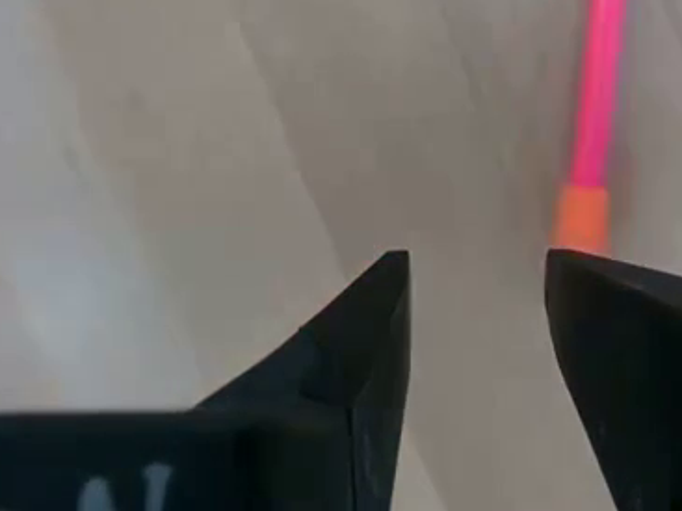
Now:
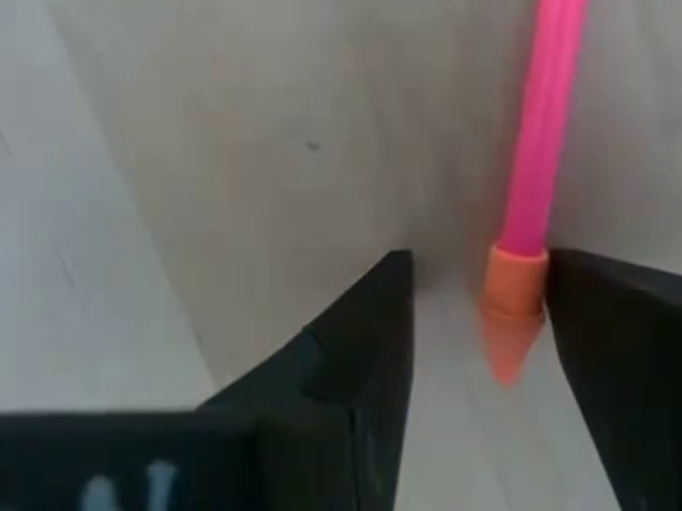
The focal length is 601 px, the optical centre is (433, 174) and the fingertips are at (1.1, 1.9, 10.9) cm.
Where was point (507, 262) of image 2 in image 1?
[574, 199]
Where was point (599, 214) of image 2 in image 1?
[644, 172]
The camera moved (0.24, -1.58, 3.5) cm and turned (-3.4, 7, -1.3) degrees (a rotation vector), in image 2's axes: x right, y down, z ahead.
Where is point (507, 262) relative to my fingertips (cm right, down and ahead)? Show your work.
Match in image 1: (574, 199)
Lens distortion: small
With the camera's turn undone = (574, 199) rotated by (3.4, -7, 1.3) degrees = (498, 165)
Shift in y = 165 - 262 = -97 px
Pixels from centre = 165 - 174 = -9 px
Depth = (focal length × move down - pixels from centre × move ahead) / shift = (601 × (-1.58) - (-9) × 3.5) / (-97) = (-949.58 - (-31.5)) / (-97) = -918.08 / (-97) = 9.5 cm
Right of the camera = (x - centre x) × depth / focal length = (507 - 433) × 9.5 / 601 = 1.2 cm
Down from the camera = (y - centre y) × depth / focal length = (262 - 174) × 9.5 / 601 = 1.4 cm
Offset = (right, down, depth) - fingertips = (1.2, 1.4, 9.5) - (1.1, 1.9, 10.9) = (0.1, -0.5, -1.4) cm
Between the fingers? yes
